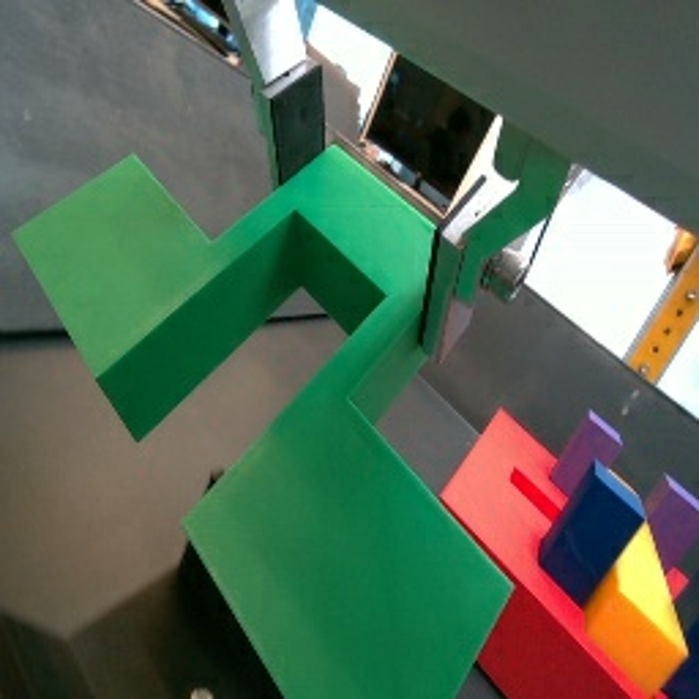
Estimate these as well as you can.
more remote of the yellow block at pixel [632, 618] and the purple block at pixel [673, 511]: the purple block
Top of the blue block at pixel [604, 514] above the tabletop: 10.8 cm
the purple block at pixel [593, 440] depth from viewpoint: 36.7 cm
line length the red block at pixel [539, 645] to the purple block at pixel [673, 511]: 19.0 cm
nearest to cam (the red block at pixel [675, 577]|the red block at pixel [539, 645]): the red block at pixel [539, 645]
